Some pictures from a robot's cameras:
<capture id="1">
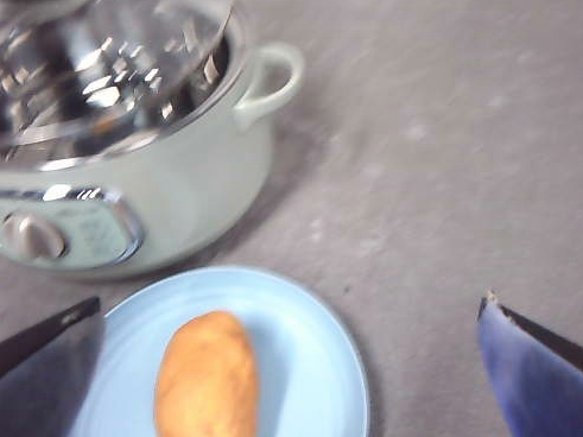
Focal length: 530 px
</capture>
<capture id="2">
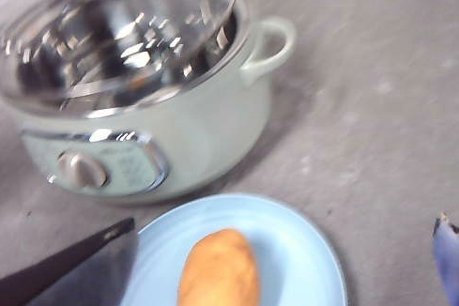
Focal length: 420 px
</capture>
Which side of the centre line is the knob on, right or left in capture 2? left
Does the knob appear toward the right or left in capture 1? left
